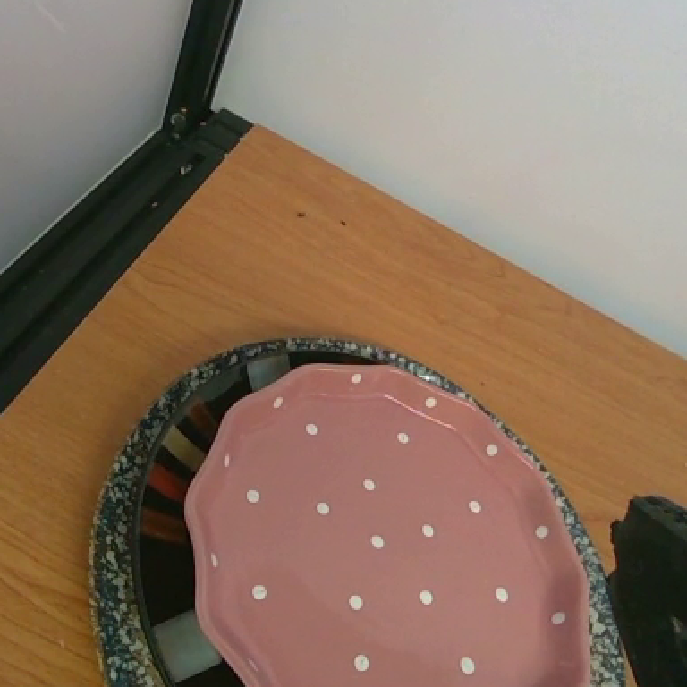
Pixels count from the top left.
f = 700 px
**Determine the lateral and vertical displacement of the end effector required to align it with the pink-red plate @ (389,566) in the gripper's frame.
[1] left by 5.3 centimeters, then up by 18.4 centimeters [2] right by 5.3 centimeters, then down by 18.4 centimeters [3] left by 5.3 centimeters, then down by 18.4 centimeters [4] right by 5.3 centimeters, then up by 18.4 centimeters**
2

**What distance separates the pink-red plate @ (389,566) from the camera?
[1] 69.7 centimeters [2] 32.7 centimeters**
2

